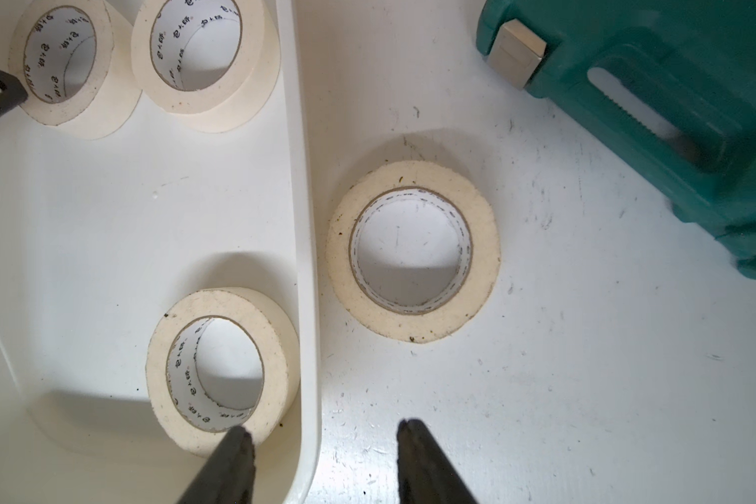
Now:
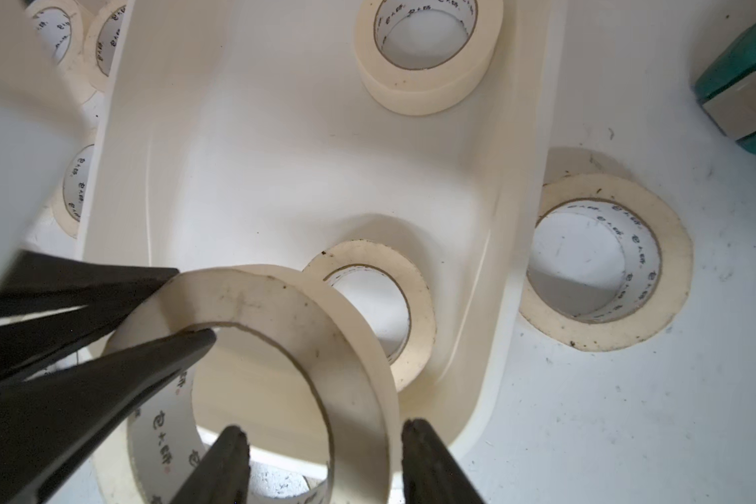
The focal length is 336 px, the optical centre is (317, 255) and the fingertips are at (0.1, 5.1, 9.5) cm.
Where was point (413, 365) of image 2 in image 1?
[274, 405]
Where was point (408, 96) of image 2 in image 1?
[208, 116]
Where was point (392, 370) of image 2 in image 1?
[249, 423]
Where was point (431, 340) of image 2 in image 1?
[285, 373]
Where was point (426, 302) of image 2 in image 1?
[271, 337]
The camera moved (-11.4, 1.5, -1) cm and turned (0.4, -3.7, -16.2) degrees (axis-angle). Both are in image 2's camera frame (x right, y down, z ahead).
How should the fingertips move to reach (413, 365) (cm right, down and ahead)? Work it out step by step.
Same point in image 1: (274, 405)
Lens distortion: small
Without the rotation = (274, 405) rotated by (-0.4, 3.7, 16.2) degrees = (255, 391)
Parallax in x = 255 - 413 = -158 px
Pixels from centre = 255 - 317 = -62 px
Depth = (focal length * move right - pixels from centre * move ahead) / parallax = (336 * (-11.4) - (-62) * (-1)) / (-158) = (-3830.4 - 62) / (-158) = -3892.4 / (-158) = 24.6 cm
Right of the camera ≈ 7.1 cm
Down from the camera ≈ 7.5 cm
Offset = (right, down, depth) - fingertips = (7.1, 7.5, 24.6) - (0.1, 5.1, 9.5) = (7.0, 2.4, 15.1) cm
Between the fingers? no
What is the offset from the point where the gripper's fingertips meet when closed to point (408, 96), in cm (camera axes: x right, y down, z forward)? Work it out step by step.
Same point in image 1: (208, 116)
Lens distortion: small
Without the rotation = (208, 116) rotated by (-0.4, 3.7, 16.2) degrees = (273, 99)
Parallax in x = 273 - 408 = -135 px
Pixels from centre = 273 - 317 = -44 px
Depth = (focal length * move right - pixels from centre * move ahead) / parallax = (336 * (-11.4) - (-44) * (-1)) / (-135) = (-3830.4 - 44) / (-135) = -3874.4 / (-135) = 28.7 cm
Right of the camera ≈ 7.8 cm
Down from the camera ≈ -12.7 cm
Offset = (right, down, depth) - fingertips = (7.8, -12.7, 28.7) - (0.1, 5.1, 9.5) = (7.7, -17.8, 19.2) cm
Between the fingers? no
